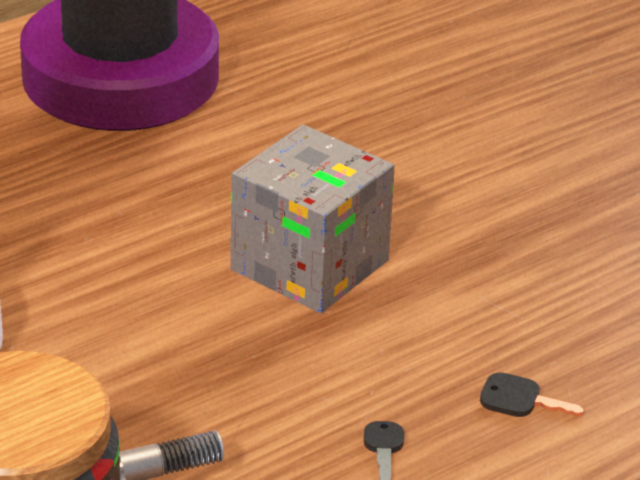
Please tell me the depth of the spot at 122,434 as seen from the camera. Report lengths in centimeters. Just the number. 106.9
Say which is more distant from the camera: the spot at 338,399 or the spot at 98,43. spot at 98,43
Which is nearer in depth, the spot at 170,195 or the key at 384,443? key at 384,443
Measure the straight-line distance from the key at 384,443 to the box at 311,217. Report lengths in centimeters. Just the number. 13.0
